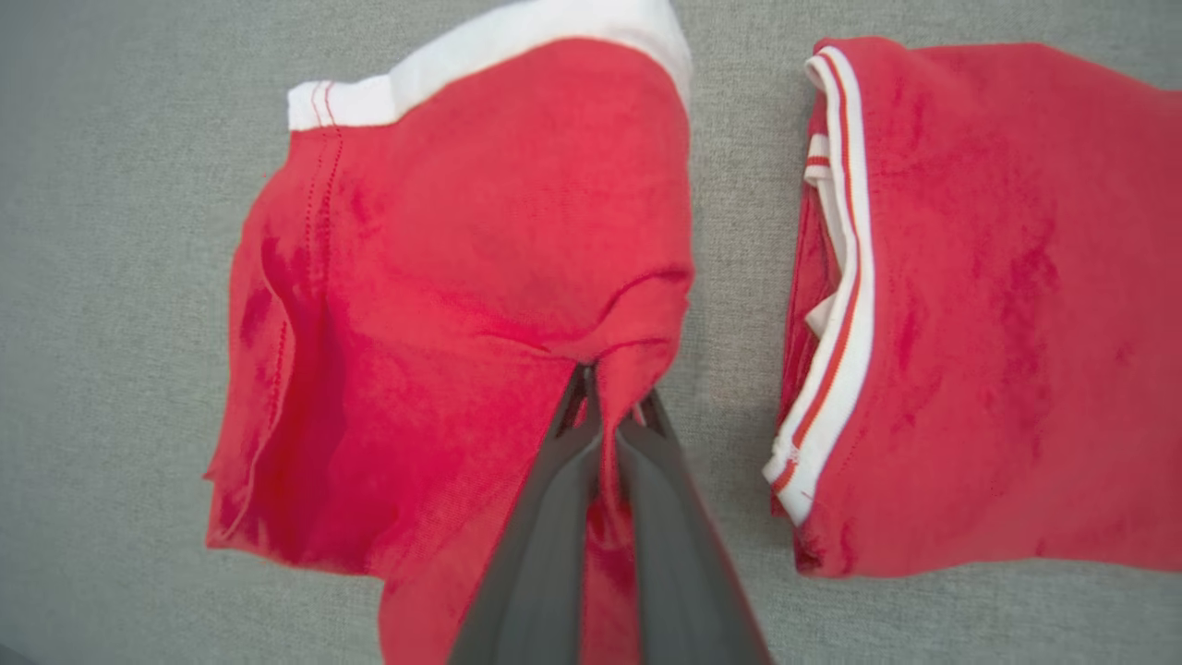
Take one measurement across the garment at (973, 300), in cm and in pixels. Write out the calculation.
Real size ~ 19.0 cm
Edge pixels: (973, 46), (973, 560)
Apparent size = 560 - 46 = 514 px
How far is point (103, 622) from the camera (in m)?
0.215
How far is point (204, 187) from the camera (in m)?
0.231
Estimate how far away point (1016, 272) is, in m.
0.157
